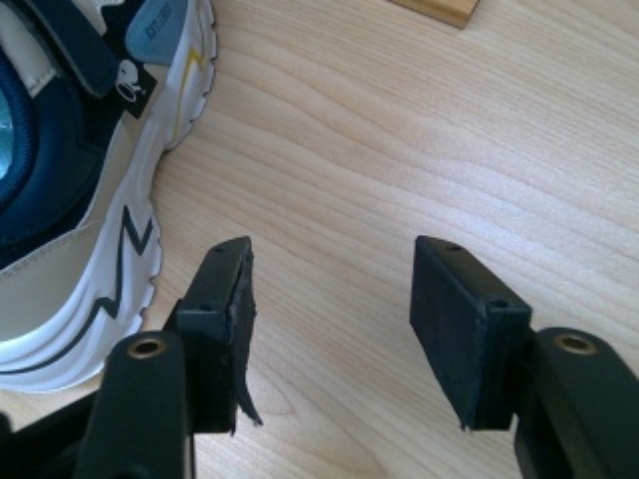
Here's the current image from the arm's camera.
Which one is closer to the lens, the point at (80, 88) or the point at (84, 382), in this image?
The point at (80, 88) is closer.

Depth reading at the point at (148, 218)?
Estimated at 18.1 cm.

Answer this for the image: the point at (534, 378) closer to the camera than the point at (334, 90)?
Yes

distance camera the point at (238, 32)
Maybe 21.3 cm.

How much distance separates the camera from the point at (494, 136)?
About 19.3 cm from the camera.

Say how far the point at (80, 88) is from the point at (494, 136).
I get 16.3 cm.

